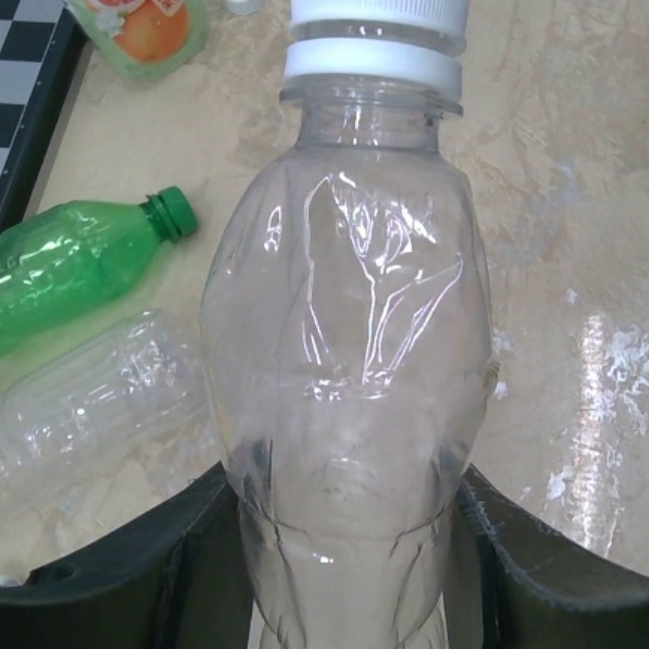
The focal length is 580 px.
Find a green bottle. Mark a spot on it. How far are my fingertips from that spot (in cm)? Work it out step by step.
Where the fingertips would meet: at (348, 459), depth ≈ 14.8 cm
Green bottle: at (75, 257), depth ≈ 32.1 cm
Ahead = object depth − fingertip depth = 32.1 − 14.8 = 17.3 cm
Right of the fingertips ≈ -16.2 cm
Down from the fingertips ≈ -8.3 cm
Straight-line distance = √(ahead² + right² + down²) = √(17.3² + (-16.2)² + (-8.3)²) = 25.1 cm
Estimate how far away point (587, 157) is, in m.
0.359
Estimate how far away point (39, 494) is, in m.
0.323
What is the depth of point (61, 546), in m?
0.324
